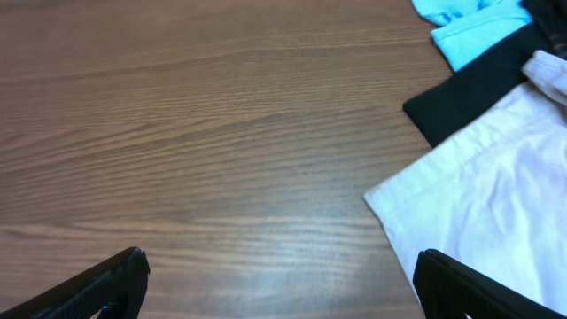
The separation between the fingertips and the blue cloth at 477,22 measures 37.6 centimetres.
